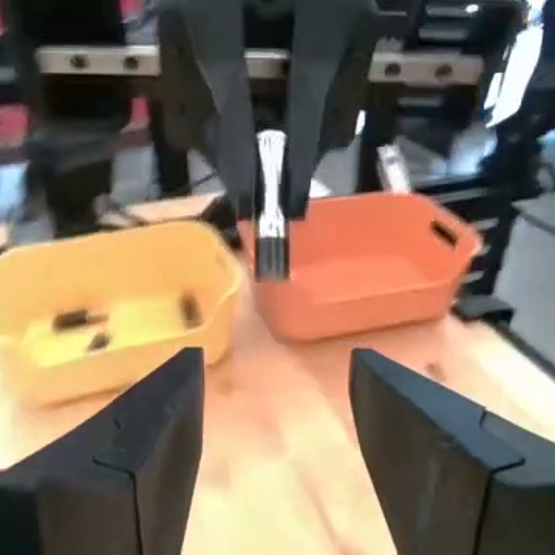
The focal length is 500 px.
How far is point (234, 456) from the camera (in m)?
0.357
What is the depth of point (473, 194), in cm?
68.6
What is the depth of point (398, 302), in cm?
45.0
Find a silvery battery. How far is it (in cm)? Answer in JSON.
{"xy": [272, 200], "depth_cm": 14.8}
